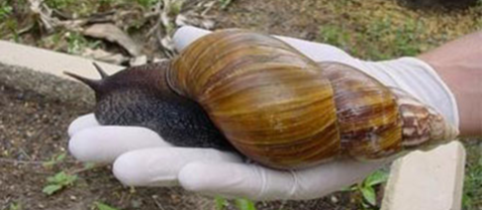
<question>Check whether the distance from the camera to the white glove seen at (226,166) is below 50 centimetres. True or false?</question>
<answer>False</answer>
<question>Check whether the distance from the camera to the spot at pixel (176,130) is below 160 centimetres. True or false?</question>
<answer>True</answer>
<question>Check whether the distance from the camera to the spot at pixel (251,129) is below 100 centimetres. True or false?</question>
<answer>True</answer>
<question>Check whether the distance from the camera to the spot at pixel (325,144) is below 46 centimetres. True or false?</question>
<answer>False</answer>
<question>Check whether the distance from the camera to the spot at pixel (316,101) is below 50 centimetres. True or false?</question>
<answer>False</answer>
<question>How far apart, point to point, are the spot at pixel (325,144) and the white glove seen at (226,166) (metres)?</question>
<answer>Approximately 0.06 metres</answer>
